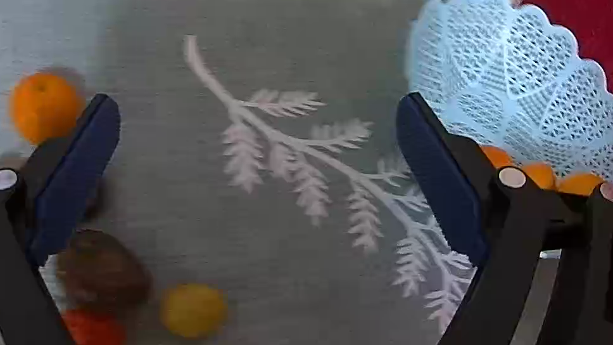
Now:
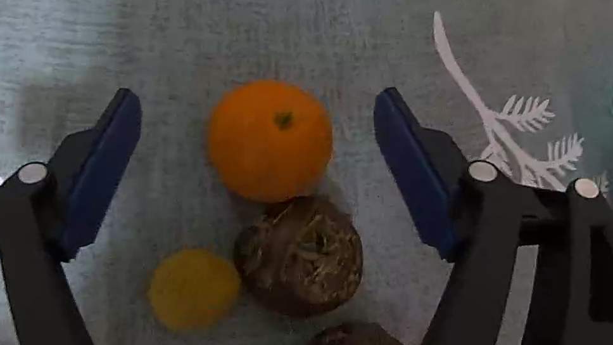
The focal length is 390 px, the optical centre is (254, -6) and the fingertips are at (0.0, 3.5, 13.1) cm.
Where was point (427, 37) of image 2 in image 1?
[178, 53]
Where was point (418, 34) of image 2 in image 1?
[173, 51]
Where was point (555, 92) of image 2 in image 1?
[326, 86]
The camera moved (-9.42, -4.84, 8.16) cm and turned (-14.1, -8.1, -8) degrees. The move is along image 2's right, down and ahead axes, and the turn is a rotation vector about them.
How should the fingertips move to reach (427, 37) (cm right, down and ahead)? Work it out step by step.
Same point in image 1: (178, 53)
Lens distortion: too large to triangulate
Depth by eye ≈ 17.1 cm
Right of the camera ≈ 8.2 cm
Down from the camera ≈ 2.0 cm
From the fingertips = (right, down, depth) − fingertips = (8.2, 2.0, 17.1) − (0.0, 3.5, 13.1) = (8.2, -1.5, 4.0) cm
Between the fingers? no
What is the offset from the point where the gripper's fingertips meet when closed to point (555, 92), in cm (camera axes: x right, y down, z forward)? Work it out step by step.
Same point in image 1: (326, 86)
Lens distortion: too large to triangulate
Depth by eye ≈ 17.1 cm
Right of the camera ≈ 17.5 cm
Down from the camera ≈ 5.7 cm
From the fingertips = (right, down, depth) − fingertips = (17.5, 5.7, 17.1) − (0.0, 3.5, 13.1) = (17.5, 2.2, 4.0) cm
Between the fingers? no
